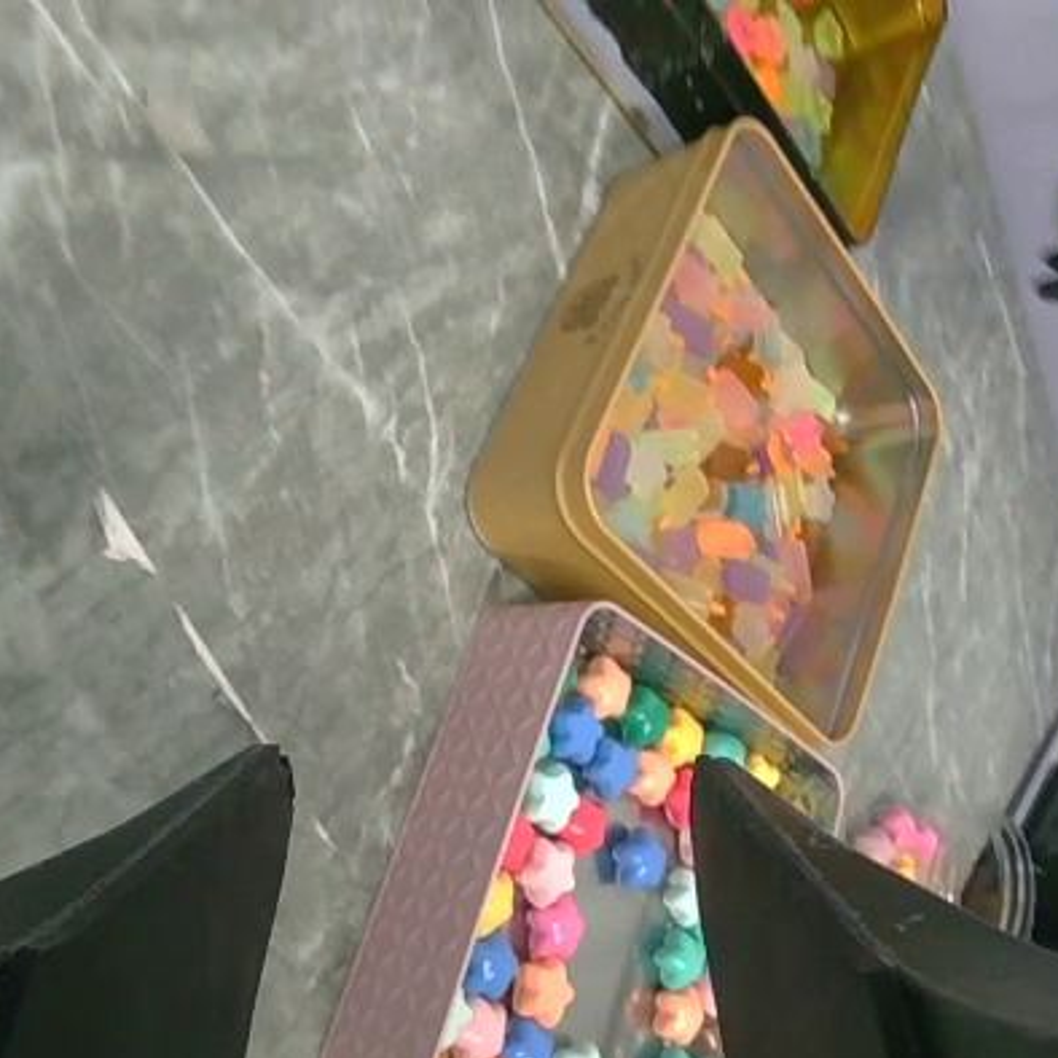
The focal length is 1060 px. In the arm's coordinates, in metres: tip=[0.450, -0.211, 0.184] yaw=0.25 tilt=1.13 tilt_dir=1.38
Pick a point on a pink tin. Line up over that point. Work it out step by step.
Pink tin: pixel (382, 1045)
Spot straight below the gripper: (78, 751)
Offset right in the image: about 0.081 m
Offset up in the image: about -0.086 m
Image right, in the arm's axes = (cos(yaw), sin(yaw)) = (cos(0.25), sin(0.25)) = (0.969, 0.247)
Image up, in the arm's axes = (-sin(yaw), cos(yaw)) = (-0.247, 0.969)
Move = offset right * image right + offset up * image up = 0.081 * (0.969, 0.247) + (-0.086) * (-0.247, 0.969) = (0.100, -0.063) m
Target = tip + move = (0.450, -0.211) + (0.100, -0.063) = (0.550, -0.274) m
Length of the move = sqrt(0.100^2 + (-0.063)^2) = 0.118 m
Lined up already (within 0.02 m)? 0.118 >= 0.02, so no
